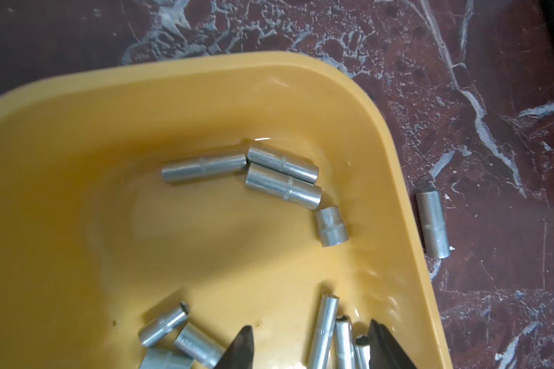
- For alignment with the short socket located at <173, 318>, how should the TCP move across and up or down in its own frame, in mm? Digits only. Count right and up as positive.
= [-75, -26]
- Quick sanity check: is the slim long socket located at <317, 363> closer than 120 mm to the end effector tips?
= Yes
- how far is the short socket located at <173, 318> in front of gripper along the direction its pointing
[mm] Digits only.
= 28
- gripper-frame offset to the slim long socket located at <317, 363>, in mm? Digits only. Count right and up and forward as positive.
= [3, -68, 30]
